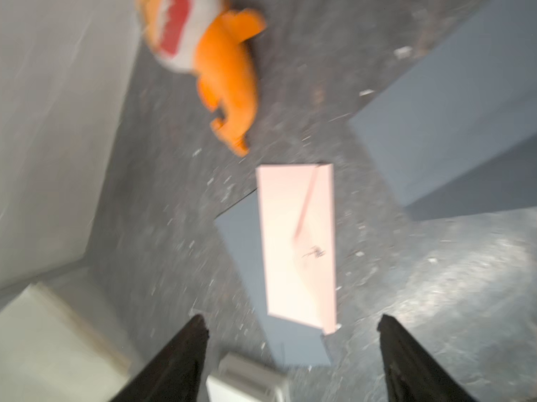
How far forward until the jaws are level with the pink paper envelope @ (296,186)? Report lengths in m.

The approach-axis offset between the TCP and the pink paper envelope @ (296,186) is 0.231 m.

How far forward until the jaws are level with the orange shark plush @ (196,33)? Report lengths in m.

The approach-axis offset between the TCP and the orange shark plush @ (196,33) is 0.249 m.

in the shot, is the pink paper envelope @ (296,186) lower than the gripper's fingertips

No.

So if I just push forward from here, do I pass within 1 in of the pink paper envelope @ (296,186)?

no

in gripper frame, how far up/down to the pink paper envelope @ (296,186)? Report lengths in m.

The TCP, moving up or down in the gripper's frame to center on the pink paper envelope @ (296,186), needs to go 0.055 m down.

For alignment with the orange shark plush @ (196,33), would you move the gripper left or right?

In this image, the orange shark plush @ (196,33) sits on the gripper's left.

